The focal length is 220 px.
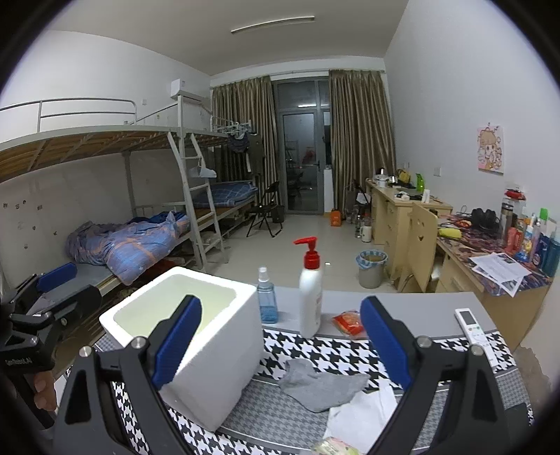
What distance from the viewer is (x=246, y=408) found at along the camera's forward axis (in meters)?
0.235

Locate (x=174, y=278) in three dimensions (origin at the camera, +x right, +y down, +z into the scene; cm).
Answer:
(-17.1, 6.5, 31.3)

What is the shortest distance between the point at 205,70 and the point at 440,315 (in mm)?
4554

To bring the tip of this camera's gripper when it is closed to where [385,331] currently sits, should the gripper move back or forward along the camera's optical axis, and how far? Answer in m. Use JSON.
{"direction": "back", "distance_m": 0.050}

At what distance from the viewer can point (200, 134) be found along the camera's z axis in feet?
6.763

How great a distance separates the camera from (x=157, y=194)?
254.1cm

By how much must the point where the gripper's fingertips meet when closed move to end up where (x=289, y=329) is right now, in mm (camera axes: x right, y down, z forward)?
(17, 145, 270)

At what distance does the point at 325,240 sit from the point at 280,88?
2.856m

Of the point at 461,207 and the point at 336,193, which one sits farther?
the point at 336,193

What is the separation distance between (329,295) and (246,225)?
306.7cm

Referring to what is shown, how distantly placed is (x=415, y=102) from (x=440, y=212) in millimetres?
1475

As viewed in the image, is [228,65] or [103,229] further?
[228,65]

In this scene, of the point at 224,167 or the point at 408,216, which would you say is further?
the point at 224,167

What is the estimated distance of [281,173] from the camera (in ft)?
12.251

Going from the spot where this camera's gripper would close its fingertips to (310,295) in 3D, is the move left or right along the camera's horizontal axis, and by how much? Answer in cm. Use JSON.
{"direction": "right", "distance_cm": 4.8}

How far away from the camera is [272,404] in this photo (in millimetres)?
243

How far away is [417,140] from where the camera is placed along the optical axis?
1.991 metres

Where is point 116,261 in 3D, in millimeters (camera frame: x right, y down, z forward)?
(-1053, 149, 1077)

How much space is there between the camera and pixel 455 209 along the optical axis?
1.308 m

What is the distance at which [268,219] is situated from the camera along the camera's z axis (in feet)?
11.769

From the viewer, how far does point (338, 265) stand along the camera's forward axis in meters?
2.067

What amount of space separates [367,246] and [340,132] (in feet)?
6.407

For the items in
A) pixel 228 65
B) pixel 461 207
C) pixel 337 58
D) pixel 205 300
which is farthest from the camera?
pixel 228 65

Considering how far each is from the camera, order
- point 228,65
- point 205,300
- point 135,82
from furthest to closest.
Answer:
1. point 228,65
2. point 135,82
3. point 205,300

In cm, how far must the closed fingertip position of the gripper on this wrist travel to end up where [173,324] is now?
6.8

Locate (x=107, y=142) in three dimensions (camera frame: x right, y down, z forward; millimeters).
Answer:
(-1459, -809, 1231)

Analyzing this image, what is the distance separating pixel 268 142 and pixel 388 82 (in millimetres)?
2408
